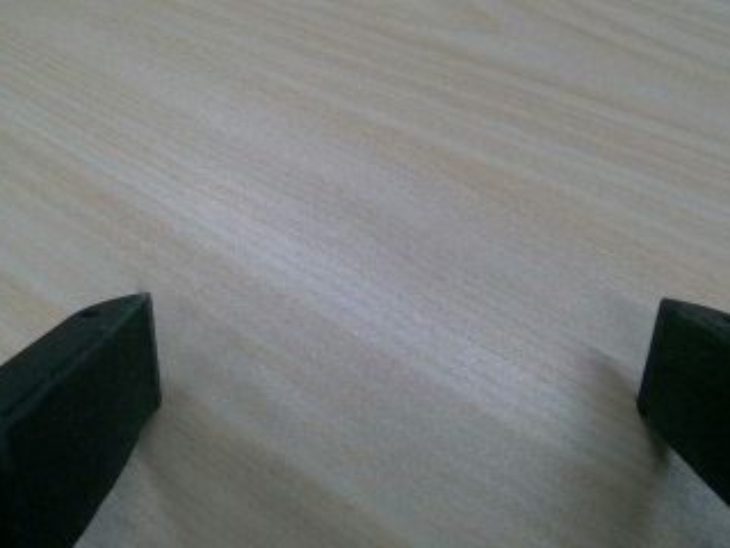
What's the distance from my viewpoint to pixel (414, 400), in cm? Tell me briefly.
Measured from the camera, pixel (414, 400) is 9.9cm away.
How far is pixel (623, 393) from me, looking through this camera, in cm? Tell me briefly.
The distance between the lens and pixel (623, 393) is 10.2cm.
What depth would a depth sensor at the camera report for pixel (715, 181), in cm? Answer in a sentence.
The distance from the camera to pixel (715, 181) comes out to 12.6cm.
